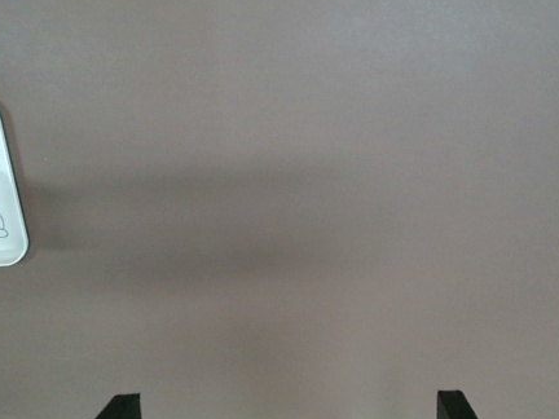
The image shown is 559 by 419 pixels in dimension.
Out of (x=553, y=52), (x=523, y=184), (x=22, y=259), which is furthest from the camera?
(x=22, y=259)

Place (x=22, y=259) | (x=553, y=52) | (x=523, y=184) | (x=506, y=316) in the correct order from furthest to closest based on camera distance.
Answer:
(x=22, y=259) → (x=506, y=316) → (x=523, y=184) → (x=553, y=52)

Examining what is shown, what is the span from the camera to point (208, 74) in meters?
0.604

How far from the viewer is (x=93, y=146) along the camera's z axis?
641 mm

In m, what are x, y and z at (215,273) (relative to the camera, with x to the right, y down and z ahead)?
(-0.083, 0.084, 0.665)

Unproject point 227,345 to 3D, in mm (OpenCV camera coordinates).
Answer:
(-71, 187, 690)

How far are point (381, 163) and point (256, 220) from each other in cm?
17.2

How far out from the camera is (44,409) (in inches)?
29.34

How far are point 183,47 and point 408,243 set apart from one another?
0.364 m

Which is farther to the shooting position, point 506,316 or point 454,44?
point 506,316

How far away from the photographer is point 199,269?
66.7 centimetres

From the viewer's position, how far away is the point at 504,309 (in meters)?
0.637

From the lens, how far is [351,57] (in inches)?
22.91

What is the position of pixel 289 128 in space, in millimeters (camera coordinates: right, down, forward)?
(13, -98, 610)

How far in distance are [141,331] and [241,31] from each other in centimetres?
41.4

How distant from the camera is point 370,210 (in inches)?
24.55

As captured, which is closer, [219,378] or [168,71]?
[168,71]

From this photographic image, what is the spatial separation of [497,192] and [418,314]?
0.190m

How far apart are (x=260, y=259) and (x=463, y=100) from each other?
1.049 feet

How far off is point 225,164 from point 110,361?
1.075 ft

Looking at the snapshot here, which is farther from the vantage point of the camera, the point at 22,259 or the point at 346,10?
the point at 22,259

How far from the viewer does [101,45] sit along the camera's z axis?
0.609m

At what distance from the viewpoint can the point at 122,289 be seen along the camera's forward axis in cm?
68.5
